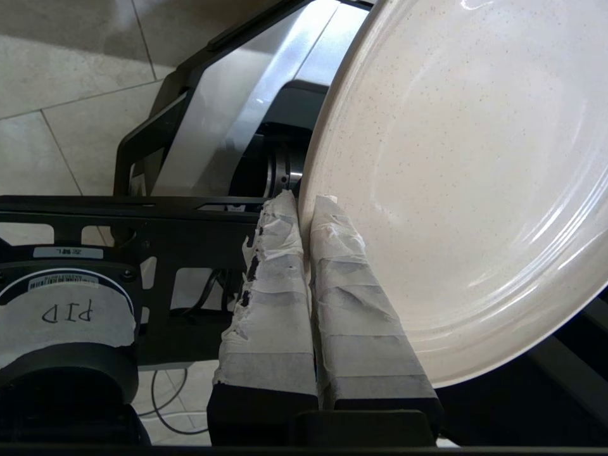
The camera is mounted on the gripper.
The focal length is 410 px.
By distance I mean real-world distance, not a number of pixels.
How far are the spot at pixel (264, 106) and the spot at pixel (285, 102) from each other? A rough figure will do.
1in.
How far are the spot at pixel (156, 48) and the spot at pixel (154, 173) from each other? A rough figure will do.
10in.
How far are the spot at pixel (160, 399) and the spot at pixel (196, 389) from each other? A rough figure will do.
4in.
